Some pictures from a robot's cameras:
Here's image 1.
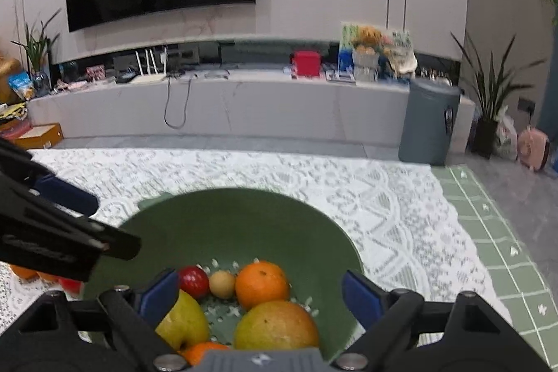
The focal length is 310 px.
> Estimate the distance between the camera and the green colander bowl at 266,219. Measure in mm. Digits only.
283
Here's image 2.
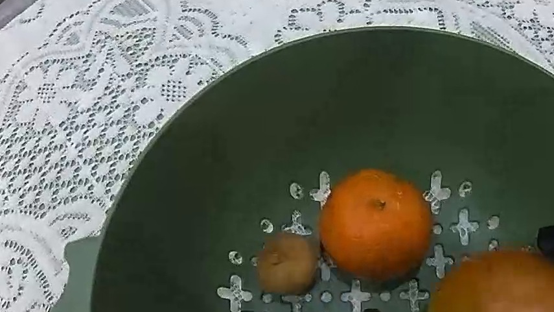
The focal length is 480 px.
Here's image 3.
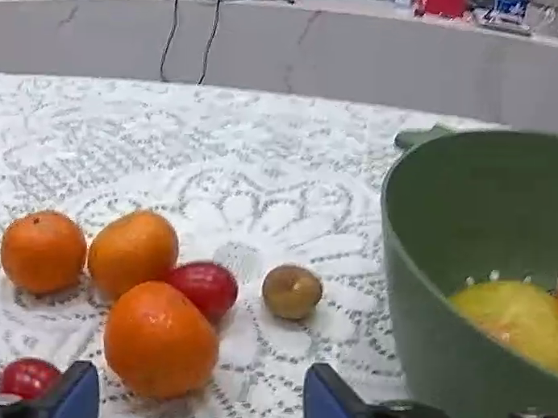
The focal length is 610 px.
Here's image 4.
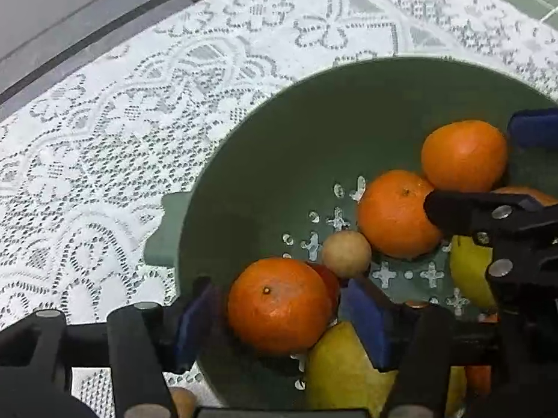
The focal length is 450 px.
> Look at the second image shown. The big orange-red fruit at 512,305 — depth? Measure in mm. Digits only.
149
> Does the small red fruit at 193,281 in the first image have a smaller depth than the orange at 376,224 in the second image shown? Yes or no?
No
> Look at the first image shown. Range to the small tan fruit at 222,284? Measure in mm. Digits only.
263
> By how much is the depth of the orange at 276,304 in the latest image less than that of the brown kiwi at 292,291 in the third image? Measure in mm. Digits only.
100
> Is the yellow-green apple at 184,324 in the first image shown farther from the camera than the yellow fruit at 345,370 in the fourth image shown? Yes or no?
Yes
